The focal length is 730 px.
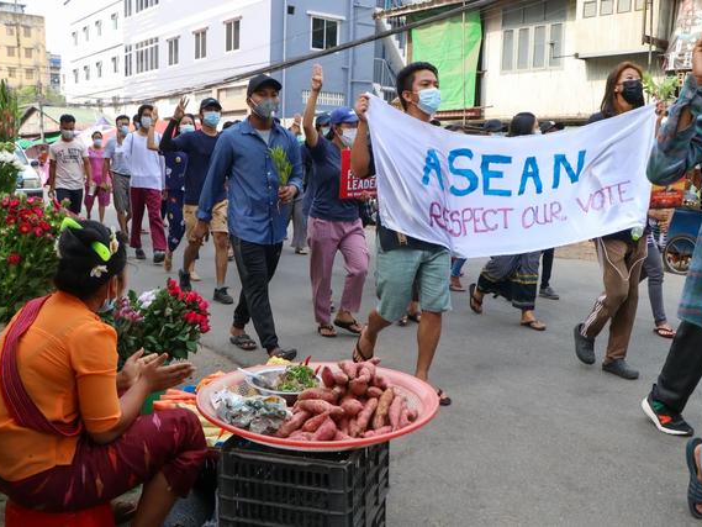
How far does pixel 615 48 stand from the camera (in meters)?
19.4

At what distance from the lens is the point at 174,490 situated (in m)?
2.74

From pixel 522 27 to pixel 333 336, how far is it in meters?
17.9

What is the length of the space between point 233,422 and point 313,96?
10.2 ft

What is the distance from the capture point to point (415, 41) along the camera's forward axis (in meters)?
24.8

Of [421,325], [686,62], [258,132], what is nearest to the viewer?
[421,325]

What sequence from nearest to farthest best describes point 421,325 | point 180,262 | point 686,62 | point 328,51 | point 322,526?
point 322,526, point 421,325, point 180,262, point 328,51, point 686,62

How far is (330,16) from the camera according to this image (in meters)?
32.2

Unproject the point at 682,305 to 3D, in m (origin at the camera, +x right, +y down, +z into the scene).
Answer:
(1.31, 0.17, 2.89)

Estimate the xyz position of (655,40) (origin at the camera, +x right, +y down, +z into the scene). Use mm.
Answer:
(7812, -5726, 18773)

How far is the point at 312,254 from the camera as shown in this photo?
656cm

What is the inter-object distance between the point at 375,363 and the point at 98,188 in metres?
12.2

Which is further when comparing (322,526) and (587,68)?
(587,68)

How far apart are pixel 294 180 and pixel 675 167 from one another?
331 centimetres

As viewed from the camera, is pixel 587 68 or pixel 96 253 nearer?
pixel 96 253

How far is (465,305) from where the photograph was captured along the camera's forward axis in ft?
25.6

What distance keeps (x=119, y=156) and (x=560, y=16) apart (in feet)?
48.3

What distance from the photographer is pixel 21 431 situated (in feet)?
7.98

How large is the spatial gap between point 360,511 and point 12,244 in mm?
2007

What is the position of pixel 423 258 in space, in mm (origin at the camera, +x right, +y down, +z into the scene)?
(455, -31, 4561)

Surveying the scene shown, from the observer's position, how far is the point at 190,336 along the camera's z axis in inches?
146

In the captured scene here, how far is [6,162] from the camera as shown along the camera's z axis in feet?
13.2

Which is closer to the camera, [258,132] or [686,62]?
[258,132]
